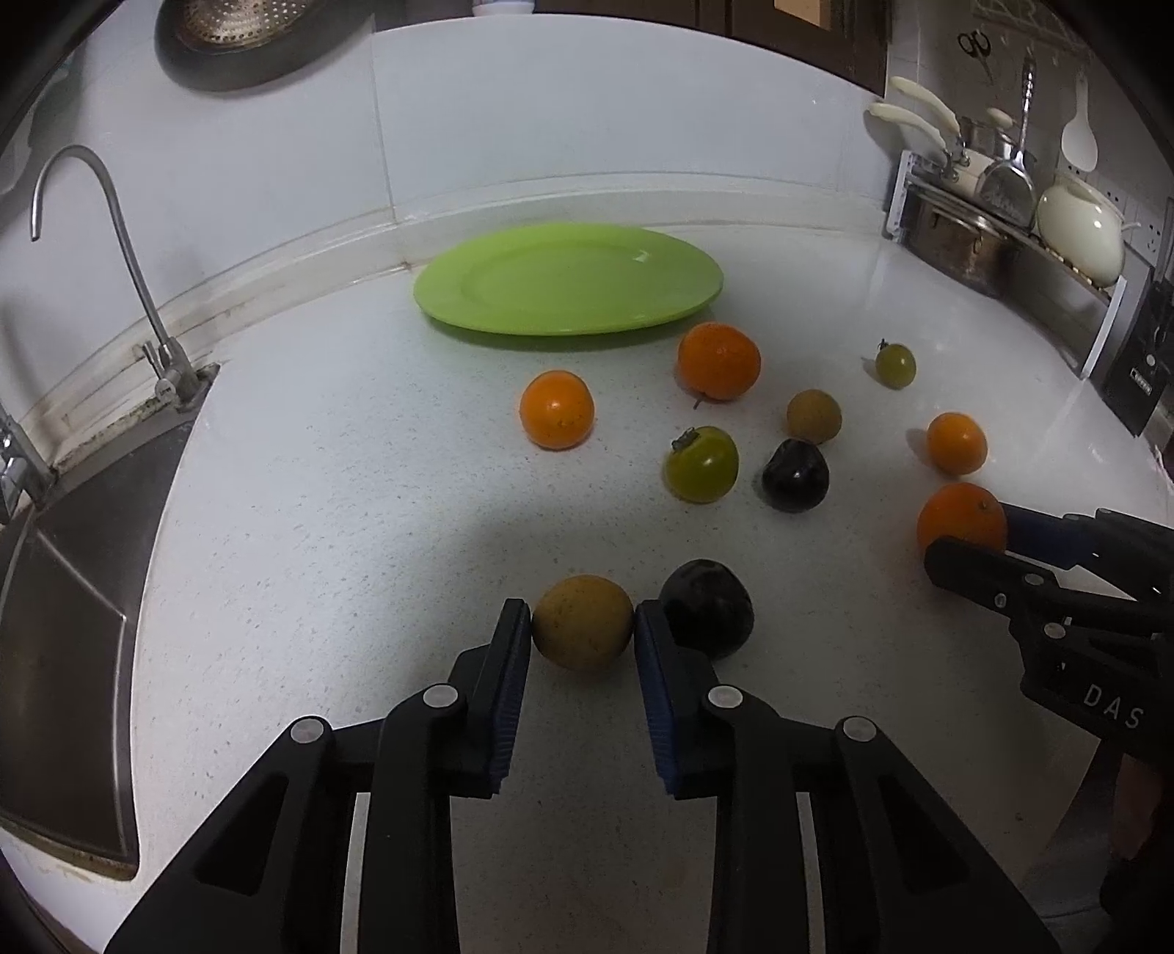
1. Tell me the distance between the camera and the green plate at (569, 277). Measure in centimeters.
30.6 centimeters.
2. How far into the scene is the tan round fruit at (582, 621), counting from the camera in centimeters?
11.1 centimeters.
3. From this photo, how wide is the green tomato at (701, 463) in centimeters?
2.7 centimeters.
